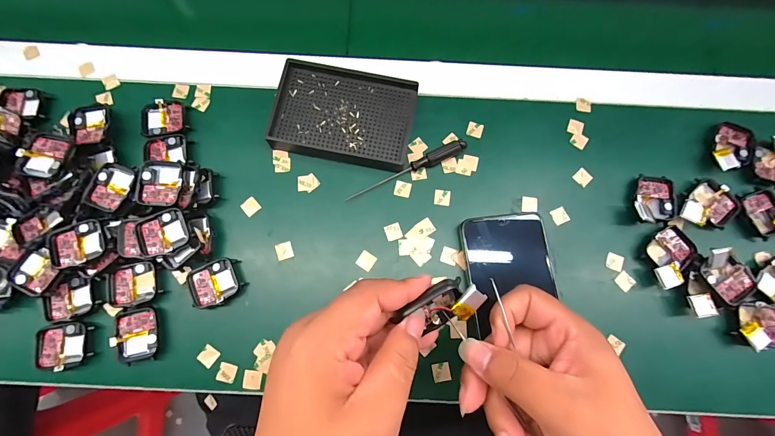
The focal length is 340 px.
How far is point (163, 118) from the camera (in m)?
0.336
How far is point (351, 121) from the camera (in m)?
0.327
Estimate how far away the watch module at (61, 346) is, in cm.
29.4
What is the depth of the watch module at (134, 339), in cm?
29.8
